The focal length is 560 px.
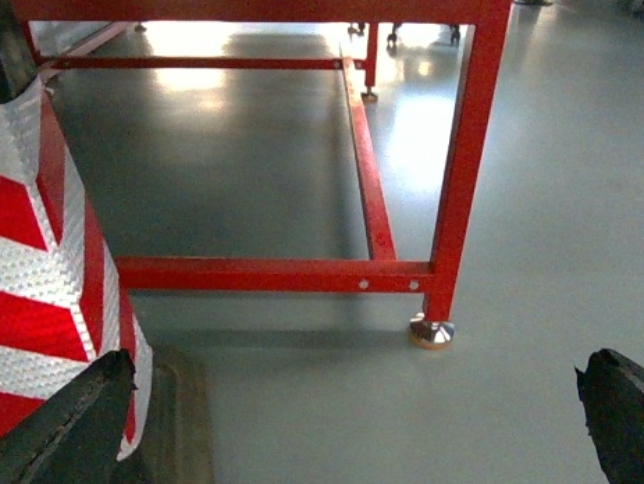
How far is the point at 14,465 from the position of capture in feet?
0.23

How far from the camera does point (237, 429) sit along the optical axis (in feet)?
2.66

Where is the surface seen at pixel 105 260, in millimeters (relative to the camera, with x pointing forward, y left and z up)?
(669, 262, -23)

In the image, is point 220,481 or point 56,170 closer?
point 56,170

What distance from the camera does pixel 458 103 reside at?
778 mm

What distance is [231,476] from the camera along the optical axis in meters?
0.75

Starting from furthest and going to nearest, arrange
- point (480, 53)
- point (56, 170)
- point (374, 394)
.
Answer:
point (374, 394) > point (480, 53) > point (56, 170)

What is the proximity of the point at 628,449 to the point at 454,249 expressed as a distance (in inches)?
31.68

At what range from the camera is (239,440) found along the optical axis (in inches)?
31.39

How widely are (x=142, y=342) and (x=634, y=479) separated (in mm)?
731

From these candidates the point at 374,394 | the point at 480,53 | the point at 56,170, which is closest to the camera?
the point at 56,170

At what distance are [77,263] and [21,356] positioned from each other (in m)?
0.11

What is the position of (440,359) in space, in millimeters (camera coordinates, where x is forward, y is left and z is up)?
(949, -197, -198)

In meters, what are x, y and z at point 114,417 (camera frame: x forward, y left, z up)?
(0.090, 0.034, -0.029)

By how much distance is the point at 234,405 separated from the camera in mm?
853

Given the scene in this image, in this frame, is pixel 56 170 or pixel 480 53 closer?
pixel 56 170

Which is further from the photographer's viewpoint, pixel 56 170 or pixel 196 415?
pixel 196 415

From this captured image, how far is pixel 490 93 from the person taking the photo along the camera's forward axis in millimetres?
742

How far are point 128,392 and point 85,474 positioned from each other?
21 mm

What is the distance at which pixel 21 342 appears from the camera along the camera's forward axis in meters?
0.55

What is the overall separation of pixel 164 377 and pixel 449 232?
48.9 centimetres

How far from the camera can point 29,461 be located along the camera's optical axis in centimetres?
7.0

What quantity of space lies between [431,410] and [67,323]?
542mm
